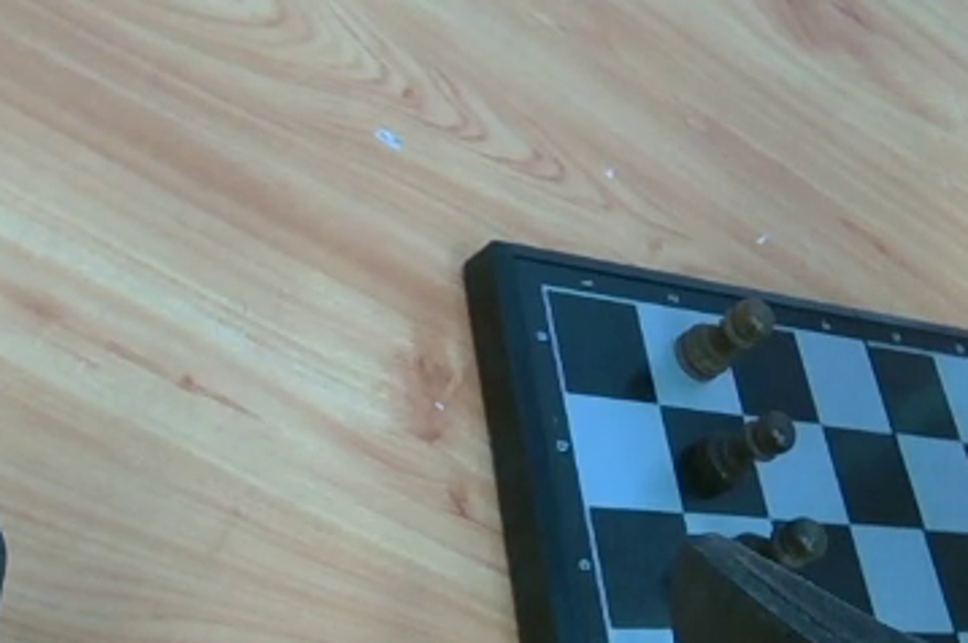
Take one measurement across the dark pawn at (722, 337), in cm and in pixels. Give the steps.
Actual size ≈ 2.8 cm
Endpoints: (686, 366), (766, 303)
Size in pixels = √((766 − 686)² + (366 − 303)²) = 102 px
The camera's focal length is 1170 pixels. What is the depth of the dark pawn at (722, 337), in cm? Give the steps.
Distance from the camera = focal length × actual size ÷ size in pixels = 1170 × 2.8 ÷ 102 = 32.1 cm
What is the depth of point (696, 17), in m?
0.44
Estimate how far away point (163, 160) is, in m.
0.30
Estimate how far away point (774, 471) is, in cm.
33.2
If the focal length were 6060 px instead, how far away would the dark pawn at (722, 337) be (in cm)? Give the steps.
Distance from the camera = focal length × actual size ÷ size in pixels = 6060 × 2.8 ÷ 102 = 166.4 cm
